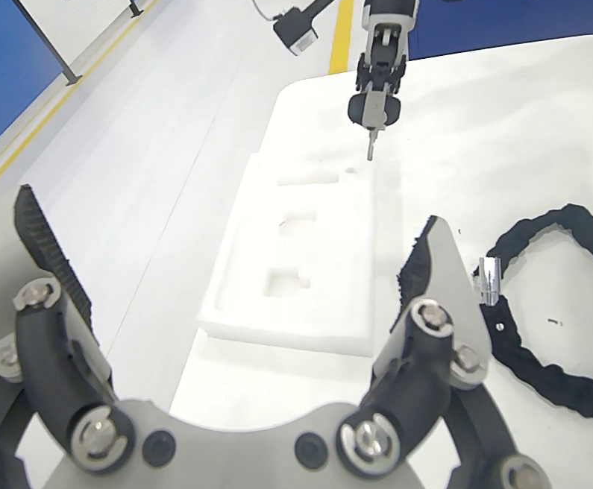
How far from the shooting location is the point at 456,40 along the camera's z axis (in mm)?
1168

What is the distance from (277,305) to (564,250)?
0.319 meters

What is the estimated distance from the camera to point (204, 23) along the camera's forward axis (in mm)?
2872

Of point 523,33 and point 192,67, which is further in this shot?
point 192,67

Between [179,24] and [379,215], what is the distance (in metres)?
3.479

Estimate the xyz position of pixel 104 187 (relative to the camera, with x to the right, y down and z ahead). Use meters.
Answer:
(-1.051, -0.303, 1.804)

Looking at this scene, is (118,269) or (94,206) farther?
(94,206)

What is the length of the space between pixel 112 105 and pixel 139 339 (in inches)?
78.13

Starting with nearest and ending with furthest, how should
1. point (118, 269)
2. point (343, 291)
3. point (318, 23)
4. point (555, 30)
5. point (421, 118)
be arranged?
point (343, 291)
point (421, 118)
point (555, 30)
point (118, 269)
point (318, 23)

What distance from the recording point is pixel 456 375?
0.274ft

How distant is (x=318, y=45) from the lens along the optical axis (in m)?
2.056

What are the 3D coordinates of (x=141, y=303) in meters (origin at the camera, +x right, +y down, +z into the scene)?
(-0.578, 0.227, 1.299)

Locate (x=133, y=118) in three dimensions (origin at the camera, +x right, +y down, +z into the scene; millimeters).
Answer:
(-1077, -836, 2173)

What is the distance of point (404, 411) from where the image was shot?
7.4 centimetres

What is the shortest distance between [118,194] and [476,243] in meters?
1.718

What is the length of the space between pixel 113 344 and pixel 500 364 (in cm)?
122.0

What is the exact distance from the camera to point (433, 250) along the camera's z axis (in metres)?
0.110

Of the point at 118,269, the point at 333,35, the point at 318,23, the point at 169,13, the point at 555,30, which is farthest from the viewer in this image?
the point at 169,13

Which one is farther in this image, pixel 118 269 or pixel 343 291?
pixel 118 269

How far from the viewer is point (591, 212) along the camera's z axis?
0.415 metres

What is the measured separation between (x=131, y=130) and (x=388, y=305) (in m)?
2.152

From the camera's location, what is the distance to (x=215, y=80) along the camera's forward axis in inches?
85.15

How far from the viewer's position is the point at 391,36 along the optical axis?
358 millimetres
